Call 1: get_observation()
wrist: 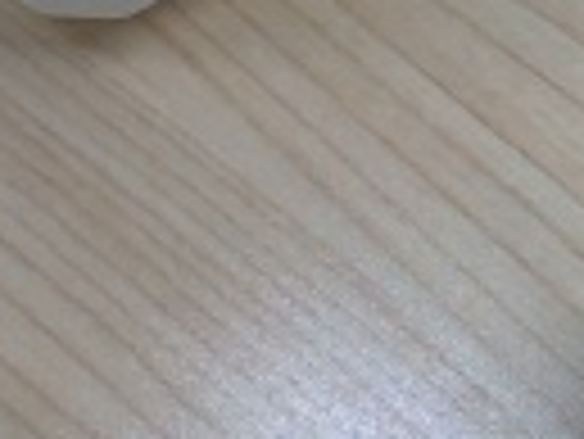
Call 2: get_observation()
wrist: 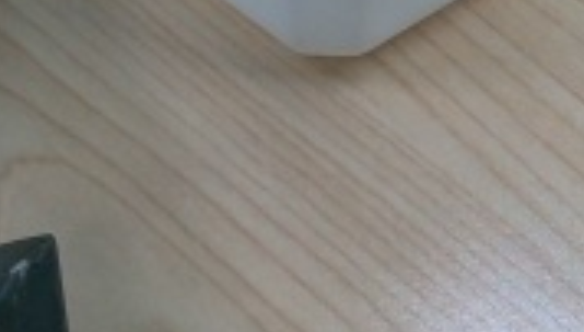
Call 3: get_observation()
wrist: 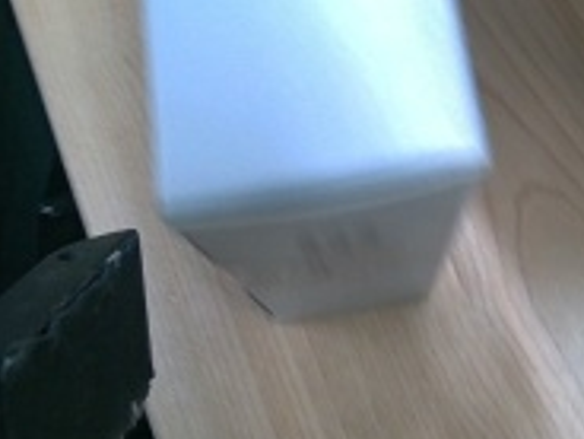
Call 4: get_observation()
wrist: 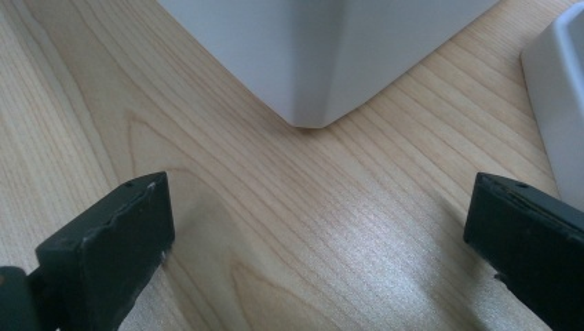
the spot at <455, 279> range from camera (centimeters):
9.2
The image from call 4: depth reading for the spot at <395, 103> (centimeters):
12.1
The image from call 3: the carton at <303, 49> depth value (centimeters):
8.1
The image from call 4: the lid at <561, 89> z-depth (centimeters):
10.8
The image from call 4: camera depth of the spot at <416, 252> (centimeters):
9.5
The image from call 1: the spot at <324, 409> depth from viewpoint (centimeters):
10.3
